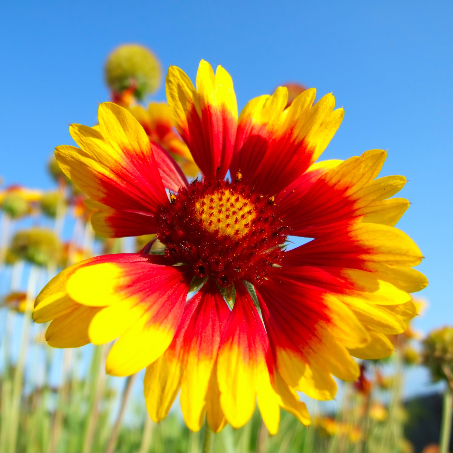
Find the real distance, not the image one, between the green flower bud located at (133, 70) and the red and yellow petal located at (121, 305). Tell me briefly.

Straight line: 7.5 in.

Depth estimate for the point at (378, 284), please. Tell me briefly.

Looks like 4.2 in.

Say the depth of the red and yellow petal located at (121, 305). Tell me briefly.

4.0 in from the camera.

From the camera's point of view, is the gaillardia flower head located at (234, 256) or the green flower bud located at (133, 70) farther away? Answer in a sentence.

I'd go with the green flower bud.

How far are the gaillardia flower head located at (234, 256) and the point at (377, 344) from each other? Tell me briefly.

~1.2 in

